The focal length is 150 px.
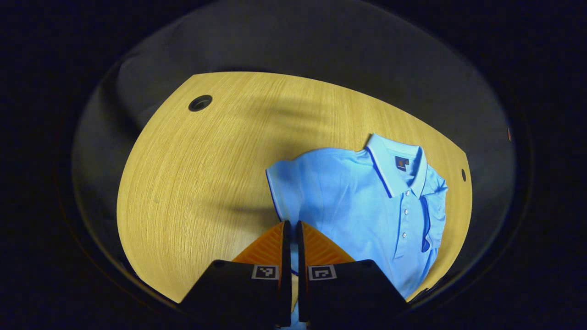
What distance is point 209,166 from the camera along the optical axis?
0.201m

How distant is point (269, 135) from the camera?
0.228 metres

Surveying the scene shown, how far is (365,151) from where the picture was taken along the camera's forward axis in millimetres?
231

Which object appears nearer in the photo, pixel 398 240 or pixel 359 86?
pixel 398 240

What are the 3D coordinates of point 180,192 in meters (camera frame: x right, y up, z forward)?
(-0.178, -0.044, 0.180)

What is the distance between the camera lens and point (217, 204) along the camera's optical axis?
183 millimetres

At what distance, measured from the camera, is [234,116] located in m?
0.237

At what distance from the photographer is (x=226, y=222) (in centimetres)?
17.6

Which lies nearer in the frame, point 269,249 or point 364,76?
point 269,249

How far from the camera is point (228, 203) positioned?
18.6 cm

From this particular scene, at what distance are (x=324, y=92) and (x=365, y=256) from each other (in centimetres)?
36.6

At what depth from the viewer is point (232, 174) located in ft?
0.658

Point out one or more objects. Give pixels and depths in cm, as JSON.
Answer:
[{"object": "wooden table", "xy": [197, 174], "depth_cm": 19.4}, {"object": "light blue polo shirt", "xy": [357, 201], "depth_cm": 19.4}]

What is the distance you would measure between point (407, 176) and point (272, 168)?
0.807ft

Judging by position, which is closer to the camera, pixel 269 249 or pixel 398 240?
pixel 269 249

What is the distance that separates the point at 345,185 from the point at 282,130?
0.461 ft

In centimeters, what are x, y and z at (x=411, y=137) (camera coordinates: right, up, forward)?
(29.6, 8.7, 27.1)

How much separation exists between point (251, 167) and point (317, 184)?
98 mm
